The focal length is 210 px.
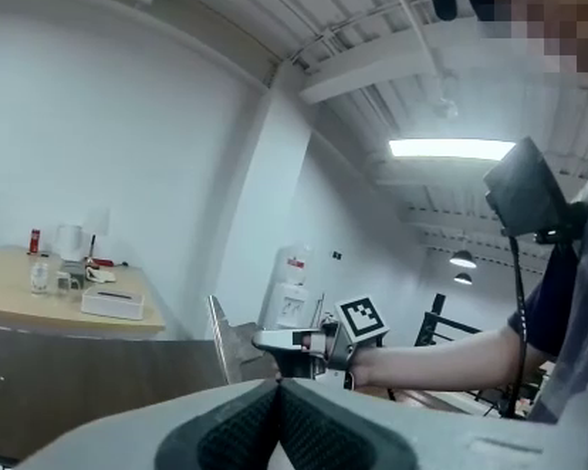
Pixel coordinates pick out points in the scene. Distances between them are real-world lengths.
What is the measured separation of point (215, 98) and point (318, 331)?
1977 mm

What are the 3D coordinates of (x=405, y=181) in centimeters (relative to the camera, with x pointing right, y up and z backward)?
(159.9, 81.5, -297.5)

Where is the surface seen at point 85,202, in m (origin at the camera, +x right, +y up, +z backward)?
(-1.348, 0.279, -1.080)

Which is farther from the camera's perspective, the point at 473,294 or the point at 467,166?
the point at 473,294

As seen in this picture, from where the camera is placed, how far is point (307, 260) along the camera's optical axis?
218.4cm

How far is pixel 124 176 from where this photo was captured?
49.06 inches

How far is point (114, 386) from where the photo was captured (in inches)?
11.26

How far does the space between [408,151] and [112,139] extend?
2.322 m

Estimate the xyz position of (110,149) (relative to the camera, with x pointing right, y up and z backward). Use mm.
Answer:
(-1208, 630, -1158)

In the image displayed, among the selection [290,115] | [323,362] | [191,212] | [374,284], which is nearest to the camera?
[323,362]

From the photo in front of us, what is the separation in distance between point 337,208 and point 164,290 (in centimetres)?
229.4

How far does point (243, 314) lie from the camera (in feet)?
5.805

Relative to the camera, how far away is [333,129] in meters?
2.512

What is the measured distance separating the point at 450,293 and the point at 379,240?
2.487 m

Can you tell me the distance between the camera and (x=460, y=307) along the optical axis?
4118 millimetres

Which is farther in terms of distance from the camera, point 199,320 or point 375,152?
point 375,152

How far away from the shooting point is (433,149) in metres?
1.677

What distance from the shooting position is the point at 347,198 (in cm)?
304.9

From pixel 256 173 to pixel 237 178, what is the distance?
0.167 meters

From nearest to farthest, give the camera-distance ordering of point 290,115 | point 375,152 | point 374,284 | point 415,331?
point 290,115 < point 375,152 < point 374,284 < point 415,331

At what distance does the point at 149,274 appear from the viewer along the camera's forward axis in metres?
1.410

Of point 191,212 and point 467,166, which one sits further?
point 467,166

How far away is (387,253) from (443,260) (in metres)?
1.882
